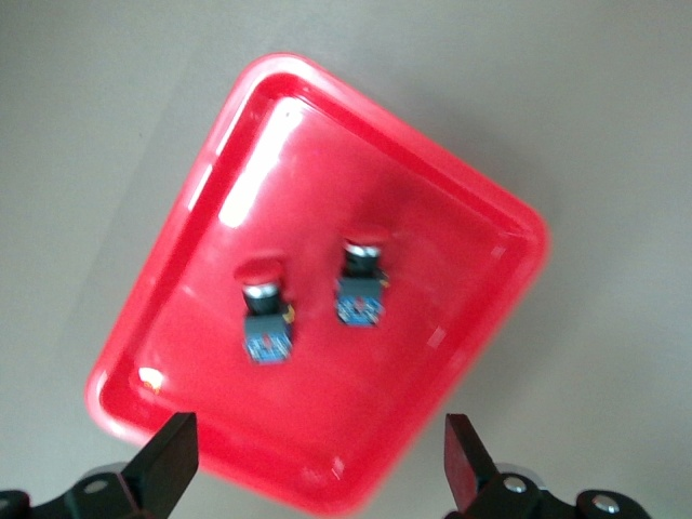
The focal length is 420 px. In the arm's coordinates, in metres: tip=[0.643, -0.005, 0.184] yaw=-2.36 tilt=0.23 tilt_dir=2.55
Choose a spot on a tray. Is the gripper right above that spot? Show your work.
Tray: pixel (433, 357)
Where the gripper would land: (325, 267)
Error right in the image ≈ 0.092 m
Error up in the image ≈ -0.082 m
Image right, in the arm's axes = (cos(yaw), sin(yaw)) = (cos(-2.36), sin(-2.36)) = (-0.710, -0.704)
Image up, in the arm's axes = (-sin(yaw), cos(yaw)) = (0.704, -0.710)
Move = error right × image right + error up × image up = 0.092 × (-0.710, -0.704) + (-0.082) × (0.704, -0.710) = (-0.123, -0.007) m
Goal = tip + move = (0.643, -0.005) + (-0.123, -0.007) = (0.520, -0.012) m
Distance to move = √((-0.123)² + (-0.007)²) = 0.123 m
Lined up (within 0.02 m)? 0.123 ≥ 0.02, so no
